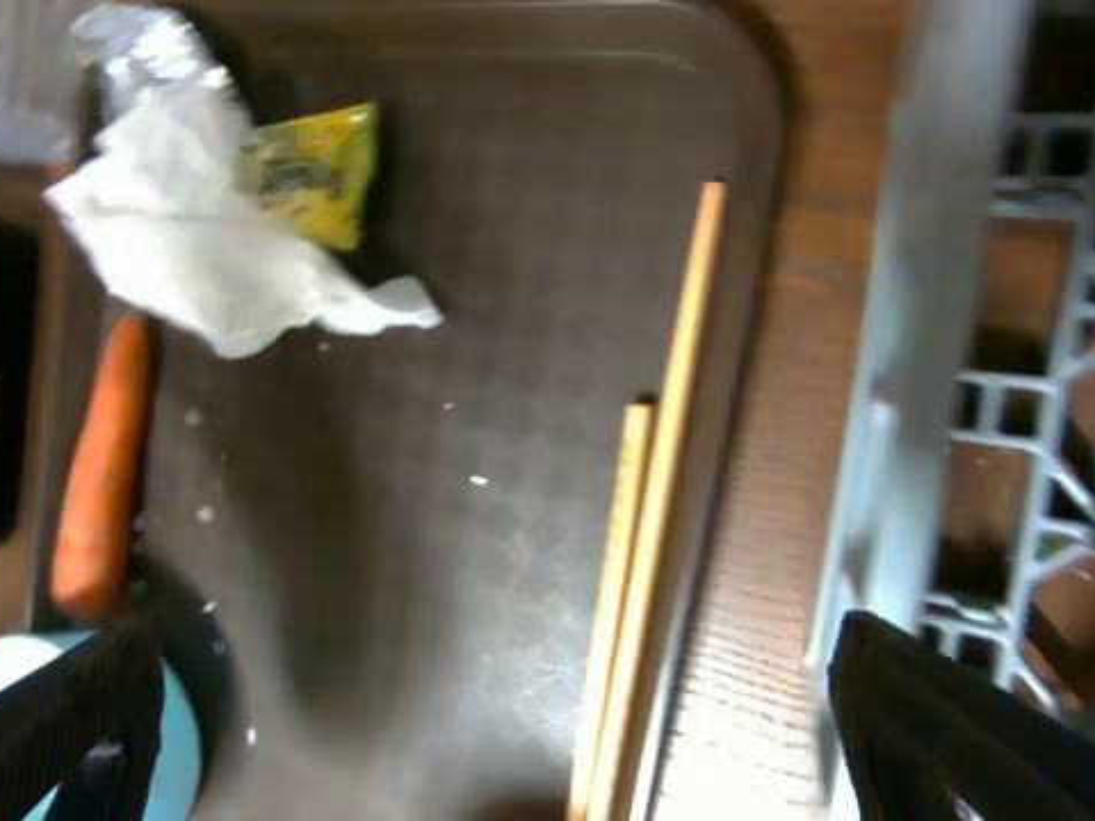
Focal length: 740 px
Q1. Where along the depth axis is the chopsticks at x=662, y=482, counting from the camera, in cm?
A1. 23.7

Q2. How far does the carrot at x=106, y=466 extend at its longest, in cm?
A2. 13.6

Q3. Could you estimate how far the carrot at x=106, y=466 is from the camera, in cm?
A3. 32.0

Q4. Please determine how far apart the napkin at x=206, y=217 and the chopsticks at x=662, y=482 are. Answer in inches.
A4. 7.4

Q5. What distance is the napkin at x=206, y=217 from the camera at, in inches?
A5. 10.6

